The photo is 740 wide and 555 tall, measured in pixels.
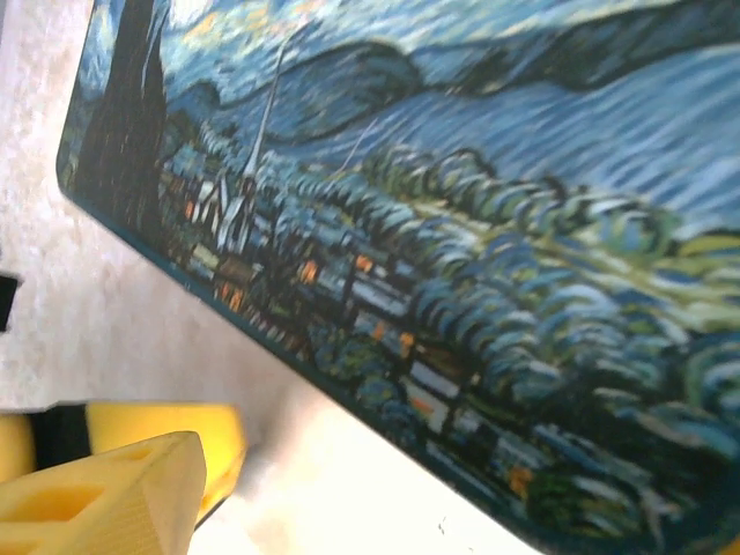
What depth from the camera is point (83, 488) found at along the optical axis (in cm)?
7.1

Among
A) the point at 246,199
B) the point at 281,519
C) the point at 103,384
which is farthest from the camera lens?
the point at 103,384

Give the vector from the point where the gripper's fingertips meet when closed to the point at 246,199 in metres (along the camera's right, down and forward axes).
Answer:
(-0.022, -0.050, -0.015)

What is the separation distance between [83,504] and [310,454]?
9.7 centimetres

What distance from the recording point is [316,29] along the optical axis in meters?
0.070

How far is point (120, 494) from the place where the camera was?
6.7cm

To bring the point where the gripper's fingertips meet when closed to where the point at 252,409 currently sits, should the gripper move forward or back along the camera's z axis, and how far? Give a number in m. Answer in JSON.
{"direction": "forward", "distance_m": 0.092}

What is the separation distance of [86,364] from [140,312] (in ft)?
0.243

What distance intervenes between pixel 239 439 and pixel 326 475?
1.46 inches

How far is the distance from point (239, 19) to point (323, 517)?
0.149 m

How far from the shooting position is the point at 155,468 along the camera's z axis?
0.248 ft

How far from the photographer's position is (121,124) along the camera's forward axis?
0.112m

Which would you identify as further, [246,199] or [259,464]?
[259,464]

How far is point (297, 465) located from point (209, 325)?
0.080 metres

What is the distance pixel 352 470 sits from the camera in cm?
15.1

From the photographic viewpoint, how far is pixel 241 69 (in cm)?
8.3

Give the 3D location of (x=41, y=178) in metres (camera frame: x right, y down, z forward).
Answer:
(-0.281, -0.089, 0.384)

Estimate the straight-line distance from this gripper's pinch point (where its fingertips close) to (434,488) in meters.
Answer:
0.049

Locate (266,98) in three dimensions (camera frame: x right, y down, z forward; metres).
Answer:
(-0.018, -0.031, 0.077)

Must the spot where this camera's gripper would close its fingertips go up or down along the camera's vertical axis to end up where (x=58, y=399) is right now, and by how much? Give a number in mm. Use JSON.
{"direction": "down", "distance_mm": 46}

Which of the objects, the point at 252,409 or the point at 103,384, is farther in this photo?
the point at 103,384

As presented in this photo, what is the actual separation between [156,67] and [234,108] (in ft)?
0.116

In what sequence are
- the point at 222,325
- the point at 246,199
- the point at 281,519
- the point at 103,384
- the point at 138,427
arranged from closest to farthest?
the point at 246,199
the point at 138,427
the point at 281,519
the point at 222,325
the point at 103,384

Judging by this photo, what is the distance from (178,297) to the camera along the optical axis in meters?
0.228

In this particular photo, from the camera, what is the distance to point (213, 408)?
0.467ft

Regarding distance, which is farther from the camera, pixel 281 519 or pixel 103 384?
pixel 103 384

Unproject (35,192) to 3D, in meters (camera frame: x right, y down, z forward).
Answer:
(-0.290, -0.078, 0.390)
